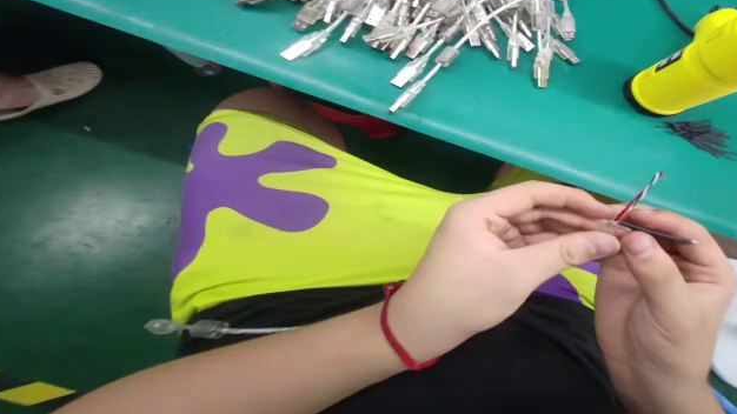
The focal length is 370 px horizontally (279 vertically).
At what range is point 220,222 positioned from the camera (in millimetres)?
445

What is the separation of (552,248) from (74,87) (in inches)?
52.13

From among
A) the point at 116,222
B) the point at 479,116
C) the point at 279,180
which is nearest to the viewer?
the point at 479,116

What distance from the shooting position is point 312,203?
1.429ft

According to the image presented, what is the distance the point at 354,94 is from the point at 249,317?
26.9 cm

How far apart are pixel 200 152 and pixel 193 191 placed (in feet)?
0.194

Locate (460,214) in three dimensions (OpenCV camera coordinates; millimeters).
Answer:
(49, 7, 214)

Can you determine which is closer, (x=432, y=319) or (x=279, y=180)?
(x=432, y=319)

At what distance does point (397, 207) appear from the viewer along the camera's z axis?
0.420 metres

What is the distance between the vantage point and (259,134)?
0.468m

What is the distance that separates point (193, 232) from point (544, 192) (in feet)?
1.231

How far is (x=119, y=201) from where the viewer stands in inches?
46.99

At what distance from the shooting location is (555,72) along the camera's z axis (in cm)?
33.7

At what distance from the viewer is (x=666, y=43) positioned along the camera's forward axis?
1.081ft

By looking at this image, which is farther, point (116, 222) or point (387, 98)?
point (116, 222)

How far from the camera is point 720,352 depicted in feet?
3.424

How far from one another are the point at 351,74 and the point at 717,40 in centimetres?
32.7

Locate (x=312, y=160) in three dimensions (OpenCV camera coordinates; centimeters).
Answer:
(-6.0, -7.0, 45.5)

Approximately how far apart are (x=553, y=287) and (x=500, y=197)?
242mm

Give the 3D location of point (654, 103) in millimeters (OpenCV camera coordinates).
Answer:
(284, -128, 297)

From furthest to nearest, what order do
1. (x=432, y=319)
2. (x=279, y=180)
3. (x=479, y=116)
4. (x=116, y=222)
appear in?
(x=116, y=222)
(x=279, y=180)
(x=479, y=116)
(x=432, y=319)

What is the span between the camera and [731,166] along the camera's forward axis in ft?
1.057
